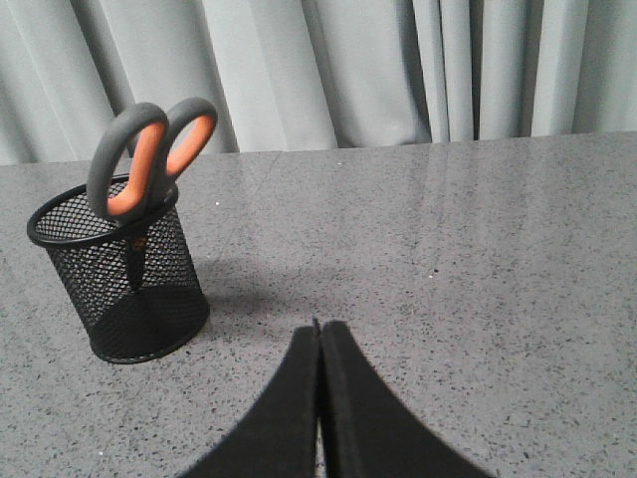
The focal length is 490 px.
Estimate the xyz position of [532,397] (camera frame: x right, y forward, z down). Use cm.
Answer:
(10.9, 25.5, 8.8)

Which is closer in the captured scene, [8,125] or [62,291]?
[62,291]

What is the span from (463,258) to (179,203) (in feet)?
0.971

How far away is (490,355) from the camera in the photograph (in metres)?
0.283

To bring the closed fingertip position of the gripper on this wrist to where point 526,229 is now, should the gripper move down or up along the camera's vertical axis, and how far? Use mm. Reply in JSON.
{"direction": "up", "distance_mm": 31}

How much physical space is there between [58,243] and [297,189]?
0.273 m

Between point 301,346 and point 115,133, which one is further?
point 115,133

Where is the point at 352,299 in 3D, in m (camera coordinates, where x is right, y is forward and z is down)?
(0.021, 0.342, 0.049)

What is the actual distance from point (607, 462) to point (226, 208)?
0.371 meters

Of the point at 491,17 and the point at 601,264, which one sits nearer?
the point at 601,264

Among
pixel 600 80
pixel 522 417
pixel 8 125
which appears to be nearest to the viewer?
pixel 522 417

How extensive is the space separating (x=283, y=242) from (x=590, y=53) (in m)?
0.395

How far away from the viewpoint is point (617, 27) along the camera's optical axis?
507 mm

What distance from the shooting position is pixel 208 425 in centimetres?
26.5

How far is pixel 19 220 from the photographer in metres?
0.523

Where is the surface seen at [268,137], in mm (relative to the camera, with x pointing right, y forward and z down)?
(-67, 608, -113)

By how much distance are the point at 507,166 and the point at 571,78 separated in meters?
0.135

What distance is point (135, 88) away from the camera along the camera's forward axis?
1.970 ft

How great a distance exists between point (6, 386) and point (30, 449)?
63 mm

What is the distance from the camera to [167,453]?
0.831ft

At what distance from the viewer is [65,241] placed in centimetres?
26.3

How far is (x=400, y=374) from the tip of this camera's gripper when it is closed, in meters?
0.175

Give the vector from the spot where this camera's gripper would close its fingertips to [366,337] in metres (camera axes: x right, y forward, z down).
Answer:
(0.027, 0.191, 0.037)

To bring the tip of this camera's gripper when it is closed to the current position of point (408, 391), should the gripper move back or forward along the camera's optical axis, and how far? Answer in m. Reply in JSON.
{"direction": "forward", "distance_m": 0.150}

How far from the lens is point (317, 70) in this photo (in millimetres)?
570

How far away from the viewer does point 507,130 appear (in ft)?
1.864

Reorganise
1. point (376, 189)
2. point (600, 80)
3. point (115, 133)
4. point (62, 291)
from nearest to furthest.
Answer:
point (115, 133) → point (62, 291) → point (376, 189) → point (600, 80)
